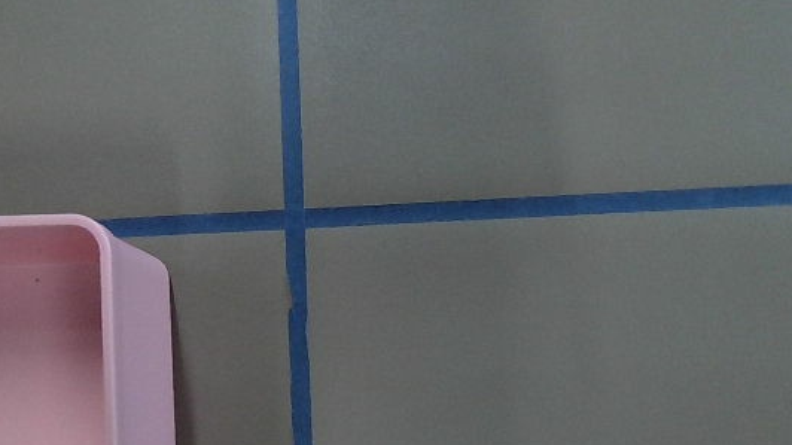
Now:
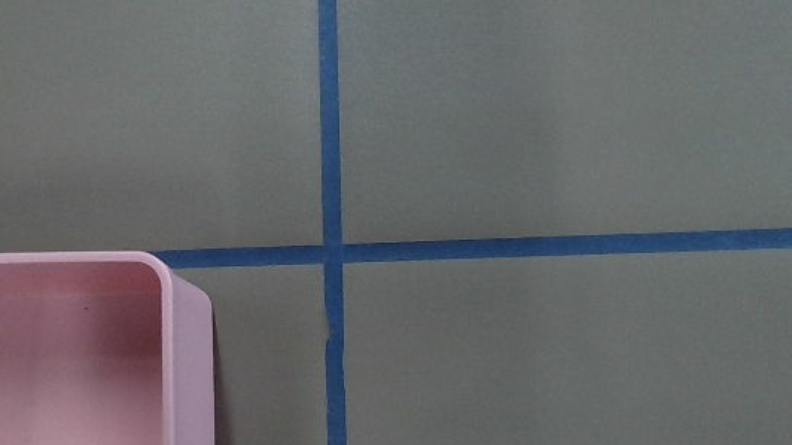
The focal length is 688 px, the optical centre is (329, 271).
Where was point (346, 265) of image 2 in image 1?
[308, 231]
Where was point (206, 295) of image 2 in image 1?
[161, 263]
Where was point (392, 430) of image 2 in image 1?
[358, 401]
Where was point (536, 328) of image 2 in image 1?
[507, 293]
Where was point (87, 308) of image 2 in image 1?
[39, 280]
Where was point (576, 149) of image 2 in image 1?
[548, 105]
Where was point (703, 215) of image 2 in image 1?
[680, 172]
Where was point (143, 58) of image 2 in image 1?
[92, 16]
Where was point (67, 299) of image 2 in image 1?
[18, 271]
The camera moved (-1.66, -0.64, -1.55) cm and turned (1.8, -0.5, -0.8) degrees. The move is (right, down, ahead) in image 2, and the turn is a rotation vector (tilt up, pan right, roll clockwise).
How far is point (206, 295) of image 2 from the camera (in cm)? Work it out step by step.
In image 1: (161, 263)
Lens distortion: small
Corrected for the turn = (161, 263) rotated by (-1.8, 0.5, 0.8) degrees = (167, 282)
Disparity in x = 167 - 206 = -39 px
Pixels from centre = 167 - 329 = -162 px
Depth = (focal length * move right - pixels from centre * move ahead) / disparity = (688 * (-1.66) - (-162) * (-1.55)) / (-39) = (-1142.08 - 251.1) / (-39) = -1393.18 / (-39) = 35.7 cm
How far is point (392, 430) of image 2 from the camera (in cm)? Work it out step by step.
In image 1: (358, 401)
Lens distortion: small
Corrected for the turn = (358, 401) rotated by (-1.8, 0.5, 0.8) degrees = (362, 424)
Disparity in x = 362 - 392 = -30 px
Pixels from centre = 362 - 329 = 33 px
Depth = (focal length * move right - pixels from centre * move ahead) / disparity = (688 * (-1.66) - 33 * (-1.55)) / (-30) = (-1142.08 - (-51.15)) / (-30) = -1090.93 / (-30) = 36.4 cm
